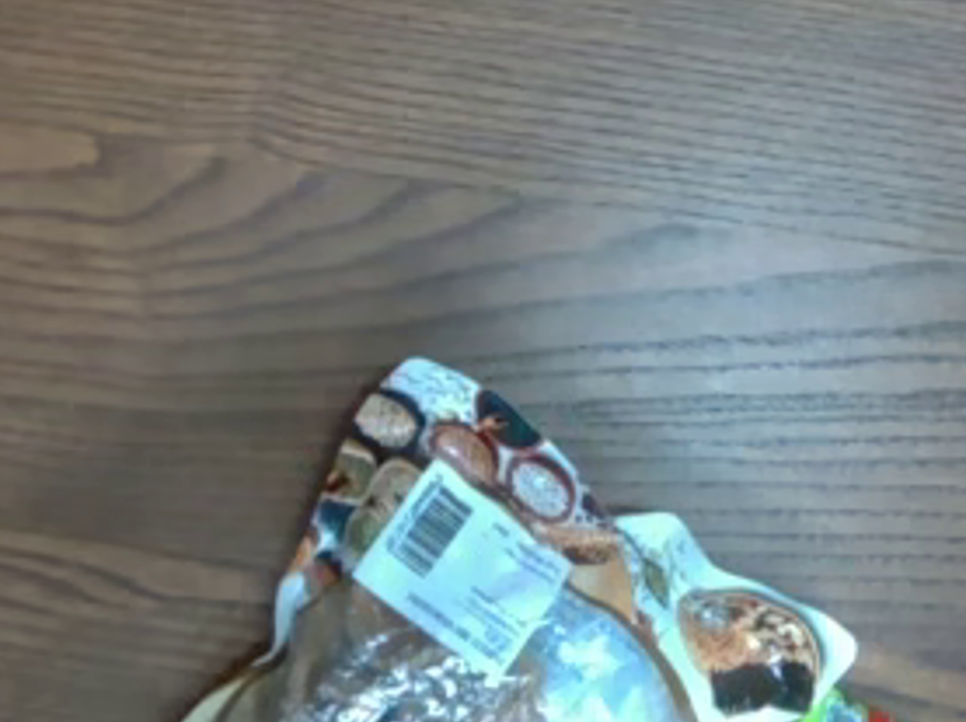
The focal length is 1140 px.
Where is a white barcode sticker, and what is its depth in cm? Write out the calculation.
Position in the image: (455, 570)
Opposite edges: (391, 516), (538, 623)
Size in the image = sqrt((538 - 391)^2 + (623 - 516)^2) = 182 px
True size: about 4.9 cm
Distance from the camera = focal length * true size / size in the image = 1140 * 4.9 / 182 = 30.7 cm
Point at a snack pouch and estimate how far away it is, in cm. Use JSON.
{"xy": [524, 692], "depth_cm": 30.2}
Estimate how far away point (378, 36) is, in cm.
35.5
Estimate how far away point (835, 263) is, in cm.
35.1
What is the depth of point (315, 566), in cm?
31.3
